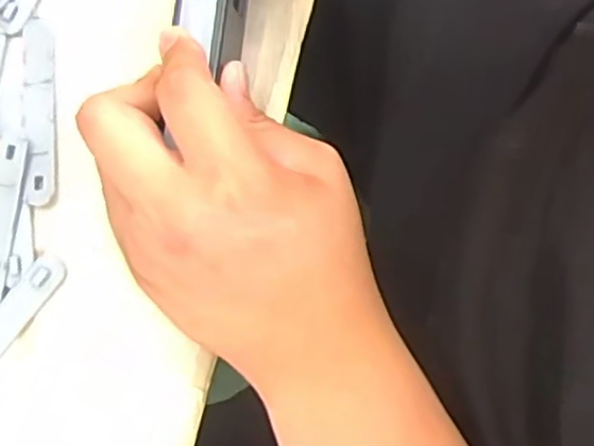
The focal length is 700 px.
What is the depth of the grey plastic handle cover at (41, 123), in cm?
33.1
